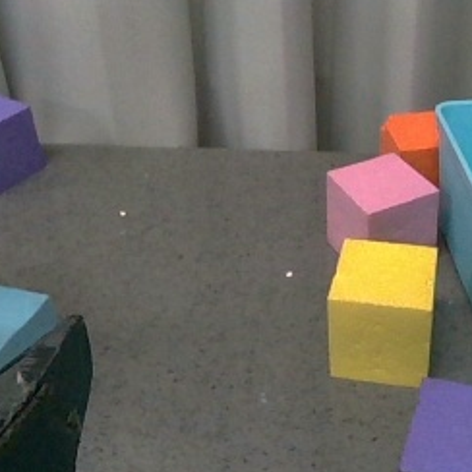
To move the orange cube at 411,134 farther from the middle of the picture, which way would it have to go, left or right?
right
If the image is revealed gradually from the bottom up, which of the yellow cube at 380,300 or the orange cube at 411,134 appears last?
the orange cube
